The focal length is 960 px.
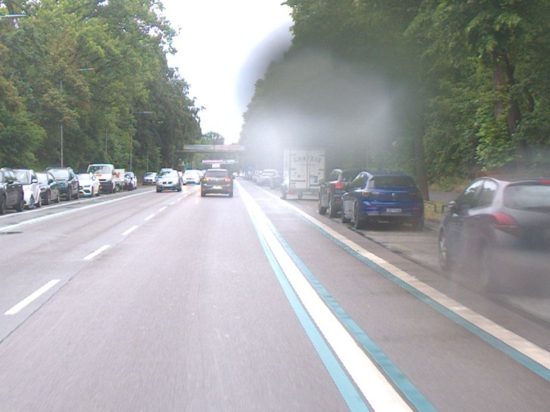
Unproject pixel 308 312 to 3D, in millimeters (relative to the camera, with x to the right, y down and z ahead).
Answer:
(342, 1064, 10145)

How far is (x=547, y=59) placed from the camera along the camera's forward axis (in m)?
36.0

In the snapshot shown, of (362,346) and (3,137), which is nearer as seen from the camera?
(362,346)

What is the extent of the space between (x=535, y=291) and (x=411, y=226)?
1276 centimetres

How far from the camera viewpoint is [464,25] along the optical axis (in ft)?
79.1

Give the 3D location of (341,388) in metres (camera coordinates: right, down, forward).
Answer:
(0.46, 1.21, 6.78)

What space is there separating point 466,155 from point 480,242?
1430 inches

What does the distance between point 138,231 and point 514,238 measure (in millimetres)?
11828

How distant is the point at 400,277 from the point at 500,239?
1.94 meters

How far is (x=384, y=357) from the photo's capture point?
25.6 ft

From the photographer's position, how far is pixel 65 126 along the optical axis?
62531 mm

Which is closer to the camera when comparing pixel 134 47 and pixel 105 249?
pixel 105 249

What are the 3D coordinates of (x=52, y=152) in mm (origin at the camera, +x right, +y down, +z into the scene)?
(-17040, -3871, 72597)

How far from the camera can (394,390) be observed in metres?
6.71

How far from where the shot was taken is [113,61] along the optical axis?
257 ft

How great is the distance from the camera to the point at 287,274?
13.8m

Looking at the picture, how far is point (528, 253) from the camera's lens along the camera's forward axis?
12.1 metres

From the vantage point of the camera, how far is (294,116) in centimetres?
7895

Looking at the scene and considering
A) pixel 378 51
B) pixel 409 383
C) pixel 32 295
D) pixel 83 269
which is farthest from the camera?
pixel 378 51

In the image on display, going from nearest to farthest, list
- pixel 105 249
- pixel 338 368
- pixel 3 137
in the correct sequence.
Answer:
pixel 338 368 < pixel 105 249 < pixel 3 137

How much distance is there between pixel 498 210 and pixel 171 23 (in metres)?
66.0

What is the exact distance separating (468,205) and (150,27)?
63042 millimetres

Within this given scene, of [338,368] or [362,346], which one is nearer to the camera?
[338,368]
